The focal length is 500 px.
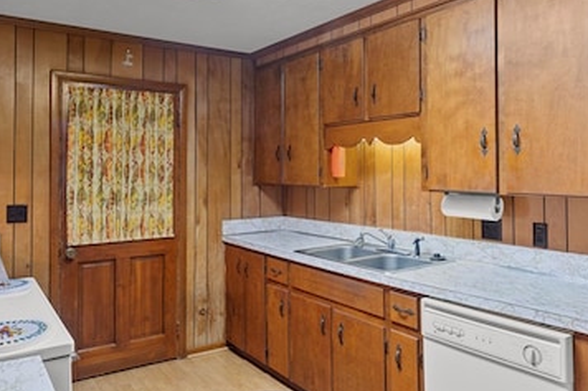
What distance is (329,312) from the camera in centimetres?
291

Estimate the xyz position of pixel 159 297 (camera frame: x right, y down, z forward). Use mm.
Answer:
(-1019, 761, 3779)

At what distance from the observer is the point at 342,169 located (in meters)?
3.39

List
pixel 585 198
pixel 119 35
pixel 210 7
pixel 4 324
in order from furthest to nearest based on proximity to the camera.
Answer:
pixel 119 35, pixel 210 7, pixel 585 198, pixel 4 324

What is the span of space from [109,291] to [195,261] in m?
0.67

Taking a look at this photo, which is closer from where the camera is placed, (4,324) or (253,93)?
(4,324)

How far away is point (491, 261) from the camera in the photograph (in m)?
2.67

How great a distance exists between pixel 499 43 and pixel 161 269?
2766mm

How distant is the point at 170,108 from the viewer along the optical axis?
3734 millimetres

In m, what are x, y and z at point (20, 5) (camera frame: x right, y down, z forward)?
(-1.61, -1.12, 2.80)

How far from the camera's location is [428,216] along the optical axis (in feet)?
9.94

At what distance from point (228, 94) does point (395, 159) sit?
1528 mm

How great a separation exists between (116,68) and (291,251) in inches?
71.0

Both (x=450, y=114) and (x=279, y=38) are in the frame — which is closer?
(x=450, y=114)

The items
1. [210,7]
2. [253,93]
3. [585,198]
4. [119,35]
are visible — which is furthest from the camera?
[253,93]

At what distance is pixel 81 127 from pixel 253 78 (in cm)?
145

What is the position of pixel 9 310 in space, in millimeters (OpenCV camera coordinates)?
(-1238, 496, 2158)

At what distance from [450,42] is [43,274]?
288 centimetres

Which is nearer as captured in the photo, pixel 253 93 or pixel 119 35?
pixel 119 35

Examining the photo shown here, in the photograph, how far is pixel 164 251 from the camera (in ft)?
12.4

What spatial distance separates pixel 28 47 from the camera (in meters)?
3.14

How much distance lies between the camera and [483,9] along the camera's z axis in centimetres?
228

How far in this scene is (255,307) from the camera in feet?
12.0
